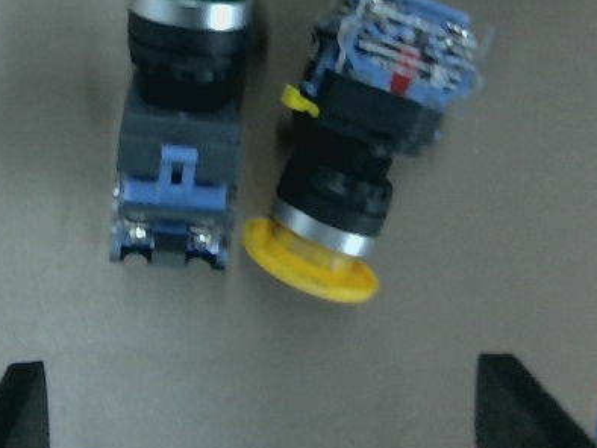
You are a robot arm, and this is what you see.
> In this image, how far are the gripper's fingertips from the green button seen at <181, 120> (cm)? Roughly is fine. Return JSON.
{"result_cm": 6}
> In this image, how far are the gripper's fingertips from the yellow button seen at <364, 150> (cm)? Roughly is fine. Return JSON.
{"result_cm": 7}
